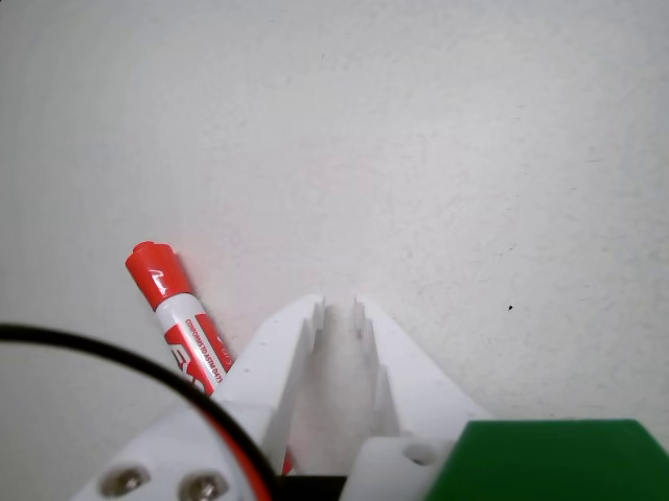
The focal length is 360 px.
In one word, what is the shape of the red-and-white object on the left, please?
Cylindrical

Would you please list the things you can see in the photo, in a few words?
Red marker, white gripper, dark cable, green object

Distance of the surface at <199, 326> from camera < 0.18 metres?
yep

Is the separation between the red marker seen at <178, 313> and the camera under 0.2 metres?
yep

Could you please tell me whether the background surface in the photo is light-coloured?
Yes, the background surface is light-coloured.

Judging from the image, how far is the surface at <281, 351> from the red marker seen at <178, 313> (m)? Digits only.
0.064

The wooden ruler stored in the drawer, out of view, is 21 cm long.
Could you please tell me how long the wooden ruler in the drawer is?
The wooden ruler in the drawer is 21 cm long.

